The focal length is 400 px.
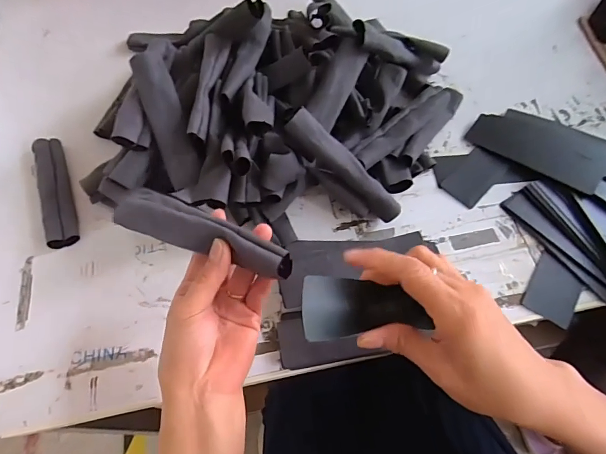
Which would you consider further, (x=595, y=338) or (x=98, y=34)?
(x=595, y=338)

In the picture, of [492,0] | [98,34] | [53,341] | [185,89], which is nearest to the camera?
[53,341]

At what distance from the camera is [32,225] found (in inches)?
17.73

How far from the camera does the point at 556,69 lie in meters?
0.546

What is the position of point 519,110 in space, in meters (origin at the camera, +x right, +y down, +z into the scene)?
(0.276, -0.148, 0.510)

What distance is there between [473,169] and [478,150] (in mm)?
31

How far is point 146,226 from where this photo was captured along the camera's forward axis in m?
0.308

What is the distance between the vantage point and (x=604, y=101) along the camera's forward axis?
508 mm

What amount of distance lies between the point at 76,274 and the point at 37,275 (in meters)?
0.044

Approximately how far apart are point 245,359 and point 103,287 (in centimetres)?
20.7

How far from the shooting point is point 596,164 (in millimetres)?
455

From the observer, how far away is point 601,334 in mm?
749

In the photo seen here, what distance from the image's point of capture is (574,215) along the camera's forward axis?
1.405ft

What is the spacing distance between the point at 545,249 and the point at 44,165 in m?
0.578

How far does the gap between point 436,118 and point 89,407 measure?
0.480m

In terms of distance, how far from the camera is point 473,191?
0.456 metres

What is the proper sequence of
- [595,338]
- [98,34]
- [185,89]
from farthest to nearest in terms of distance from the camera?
[595,338], [98,34], [185,89]

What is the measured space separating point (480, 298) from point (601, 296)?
232mm

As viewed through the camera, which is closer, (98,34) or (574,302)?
(574,302)

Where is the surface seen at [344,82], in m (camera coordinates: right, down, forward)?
(0.046, -0.161, 0.443)

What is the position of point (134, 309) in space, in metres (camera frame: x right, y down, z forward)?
(-0.173, 0.084, 0.405)

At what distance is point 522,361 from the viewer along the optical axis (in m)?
0.247

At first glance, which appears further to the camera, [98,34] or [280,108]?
[98,34]
